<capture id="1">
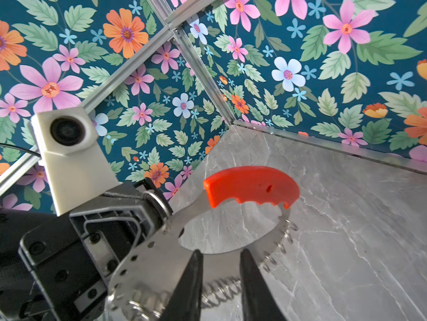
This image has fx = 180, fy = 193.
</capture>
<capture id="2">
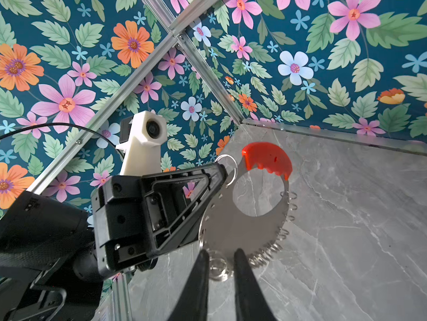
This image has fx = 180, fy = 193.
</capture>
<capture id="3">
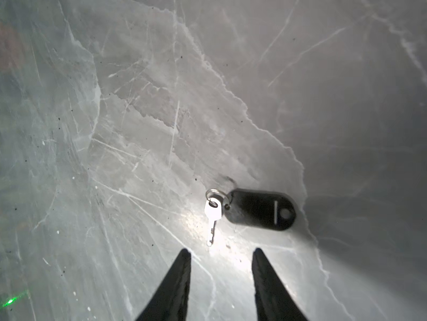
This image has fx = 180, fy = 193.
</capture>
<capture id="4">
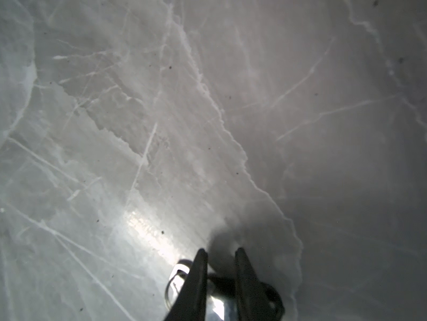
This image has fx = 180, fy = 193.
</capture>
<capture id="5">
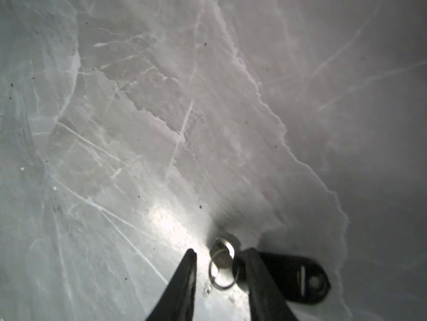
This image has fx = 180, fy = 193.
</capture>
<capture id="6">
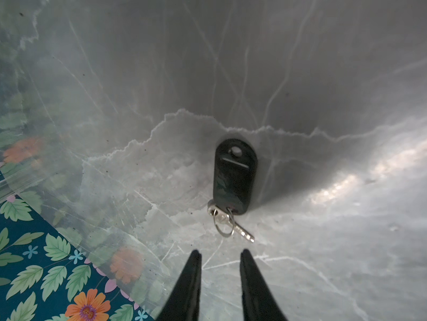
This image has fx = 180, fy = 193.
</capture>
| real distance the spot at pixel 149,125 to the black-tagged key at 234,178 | 6 centimeters. |
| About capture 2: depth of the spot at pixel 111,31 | 52 centimeters. |
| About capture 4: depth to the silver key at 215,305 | 10 centimeters. |
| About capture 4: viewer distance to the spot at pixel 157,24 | 11 centimeters. |
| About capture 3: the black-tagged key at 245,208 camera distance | 12 centimeters. |
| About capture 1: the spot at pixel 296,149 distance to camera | 50 centimeters. |
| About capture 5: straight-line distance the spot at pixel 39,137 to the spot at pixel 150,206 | 11 centimeters. |
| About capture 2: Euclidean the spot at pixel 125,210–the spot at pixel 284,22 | 41 centimeters. |
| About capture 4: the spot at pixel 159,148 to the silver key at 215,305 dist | 9 centimeters. |
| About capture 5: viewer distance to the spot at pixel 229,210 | 10 centimeters. |
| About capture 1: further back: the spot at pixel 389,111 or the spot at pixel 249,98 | The spot at pixel 249,98. |
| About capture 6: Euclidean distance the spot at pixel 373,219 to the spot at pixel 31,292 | 71 centimeters. |
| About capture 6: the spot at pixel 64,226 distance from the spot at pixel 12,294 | 23 centimeters. |
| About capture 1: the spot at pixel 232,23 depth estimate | 42 centimeters. |
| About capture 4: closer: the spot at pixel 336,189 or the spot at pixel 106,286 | The spot at pixel 336,189. |
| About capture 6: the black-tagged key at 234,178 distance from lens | 10 centimeters. |
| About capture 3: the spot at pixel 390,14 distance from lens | 9 centimeters. |
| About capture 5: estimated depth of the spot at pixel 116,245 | 13 centimeters. |
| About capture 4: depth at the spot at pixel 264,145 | 10 centimeters. |
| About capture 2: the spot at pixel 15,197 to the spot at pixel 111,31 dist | 51 centimeters. |
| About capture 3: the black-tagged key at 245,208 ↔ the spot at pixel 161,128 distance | 9 centimeters. |
